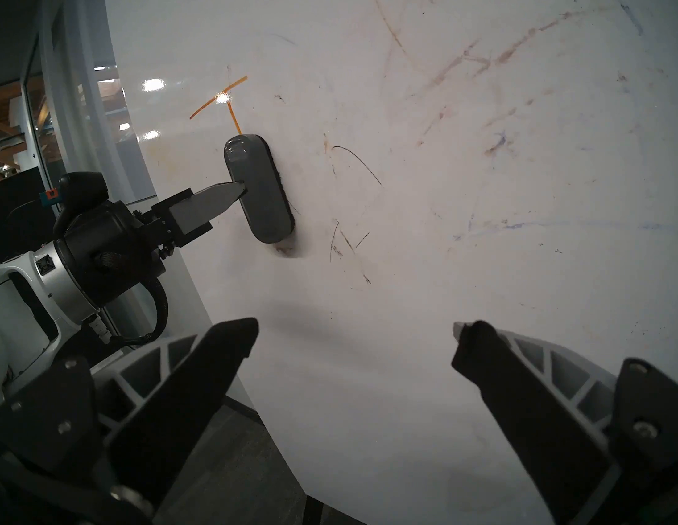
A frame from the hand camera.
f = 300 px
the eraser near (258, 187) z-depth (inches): 12.7
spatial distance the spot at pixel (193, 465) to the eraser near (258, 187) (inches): 66.1
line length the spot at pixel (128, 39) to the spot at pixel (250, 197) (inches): 13.7
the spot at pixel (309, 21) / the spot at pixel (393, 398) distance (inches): 17.4
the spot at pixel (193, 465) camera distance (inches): 55.2
